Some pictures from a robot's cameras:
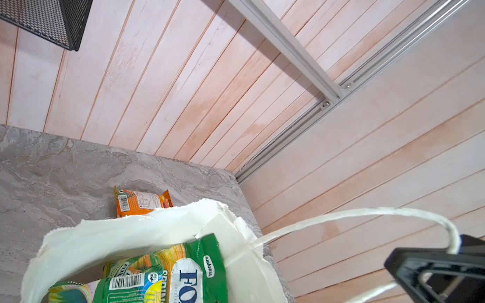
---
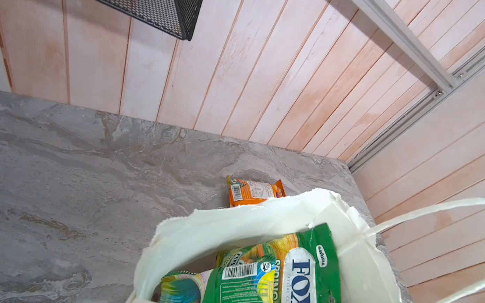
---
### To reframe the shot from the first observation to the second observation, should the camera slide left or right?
left

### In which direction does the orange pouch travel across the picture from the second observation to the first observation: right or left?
left

